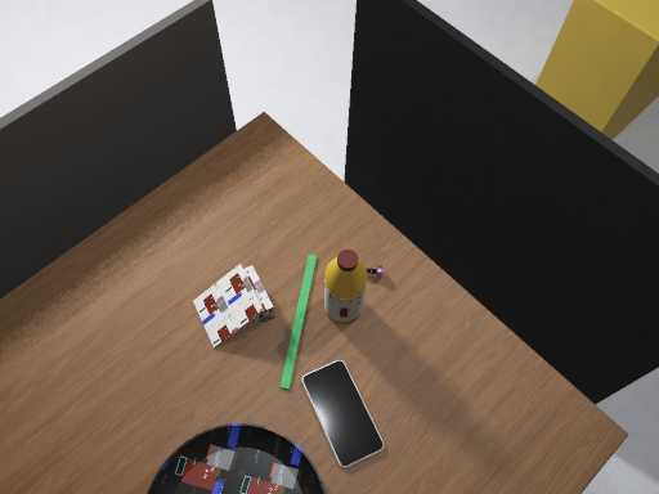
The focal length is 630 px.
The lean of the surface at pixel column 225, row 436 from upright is 58°.
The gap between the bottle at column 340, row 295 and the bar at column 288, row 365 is 2.9 cm.
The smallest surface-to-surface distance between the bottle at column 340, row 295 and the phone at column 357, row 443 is 6.3 cm.
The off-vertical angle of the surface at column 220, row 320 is 58°.
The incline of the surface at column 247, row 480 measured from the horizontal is 0°.
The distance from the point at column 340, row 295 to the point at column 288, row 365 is 16.3 cm.
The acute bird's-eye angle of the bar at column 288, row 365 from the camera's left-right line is 80°.
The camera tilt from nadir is 27°.
